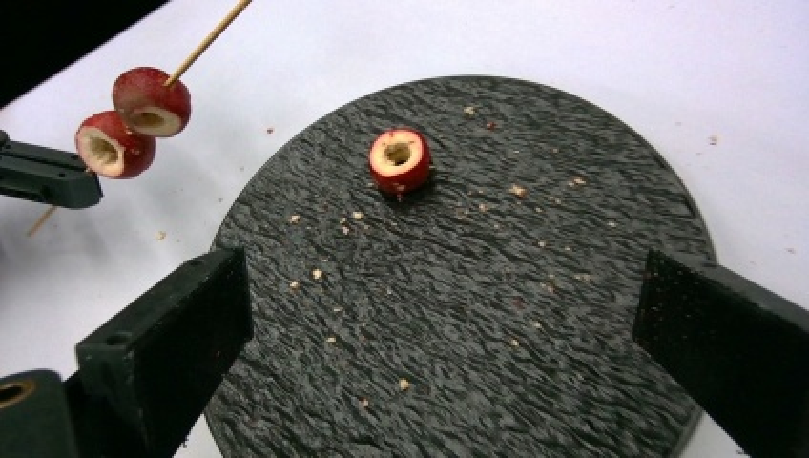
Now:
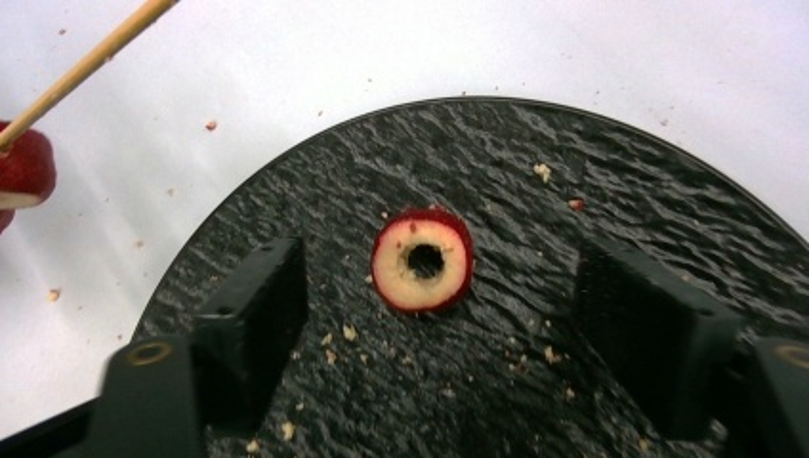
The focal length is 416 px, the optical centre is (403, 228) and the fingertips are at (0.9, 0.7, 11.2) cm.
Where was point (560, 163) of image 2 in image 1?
[479, 105]
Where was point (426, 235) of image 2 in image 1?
[399, 137]
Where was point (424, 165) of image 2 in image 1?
[399, 118]
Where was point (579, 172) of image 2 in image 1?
[490, 108]
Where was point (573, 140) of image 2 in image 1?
[485, 92]
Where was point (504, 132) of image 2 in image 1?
[445, 94]
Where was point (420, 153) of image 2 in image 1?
[397, 112]
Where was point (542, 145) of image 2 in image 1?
[468, 97]
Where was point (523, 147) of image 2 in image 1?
[457, 100]
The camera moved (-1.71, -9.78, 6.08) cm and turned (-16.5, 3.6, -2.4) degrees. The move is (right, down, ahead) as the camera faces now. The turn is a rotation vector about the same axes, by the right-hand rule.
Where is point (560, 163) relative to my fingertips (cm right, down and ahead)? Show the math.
Same point in image 1: (479, 105)
Lens distortion: small
Without the rotation = (479, 105) rotated by (16.5, -3.6, 2.4) degrees = (469, -36)
Disparity in y = -36 - 163 = -199 px
Pixels from centre = -36 - 228 = -264 px
Depth = (focal length * move down - pixels from centre * move ahead) / disparity = (416 * (-9.78) - (-264) * 6.08) / (-199) = (-4068.48 - (-1605.12)) / (-199) = -2463.36 / (-199) = 12.4 cm
Right of the camera = (x - centre x) * depth / focal length = (560 - 403) * 12.4 / 416 = 4.7 cm
Down from the camera = (y - centre y) * depth / focal length = (163 - 228) * 12.4 / 416 = -1.9 cm
Offset = (right, down, depth) - fingertips = (4.7, -1.9, 12.4) - (0.9, 0.7, 11.2) = (3.8, -2.6, 1.2) cm
Would the fingertips close on that exact spot? no
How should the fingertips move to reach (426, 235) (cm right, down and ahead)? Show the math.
Same point in image 1: (399, 137)
Lens distortion: small
Without the rotation = (399, 137) rotated by (16.5, -3.6, 2.4) degrees = (378, -2)
Disparity in y = -2 - 235 = -237 px
Pixels from centre = -2 - 228 = -230 px
Depth = (focal length * move down - pixels from centre * move ahead) / disparity = (416 * (-9.78) - (-230) * 6.08) / (-237) = (-4068.48 - (-1398.4)) / (-237) = -2670.08 / (-237) = 11.3 cm
Right of the camera = (x - centre x) * depth / focal length = (426 - 403) * 11.3 / 416 = 0.6 cm
Down from the camera = (y - centre y) * depth / focal length = (235 - 228) * 11.3 / 416 = 0.2 cm
Offset = (right, down, depth) - fingertips = (0.6, 0.2, 11.3) - (0.9, 0.7, 11.2) = (-0.3, -0.5, 0.1) cm
Would the fingertips close on that exact spot? yes
